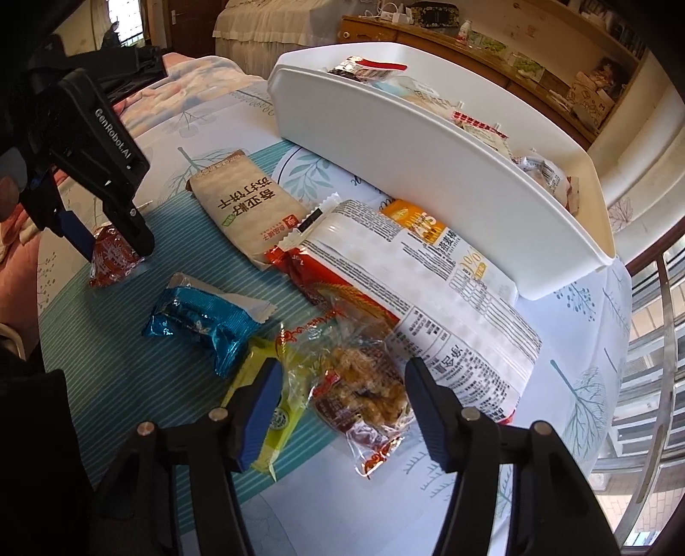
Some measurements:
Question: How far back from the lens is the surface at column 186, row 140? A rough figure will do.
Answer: It's about 9 in away.

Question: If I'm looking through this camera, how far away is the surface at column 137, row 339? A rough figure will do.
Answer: 5 in, roughly.

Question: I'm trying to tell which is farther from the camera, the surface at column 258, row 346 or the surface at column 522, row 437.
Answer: The surface at column 258, row 346, I'd say.

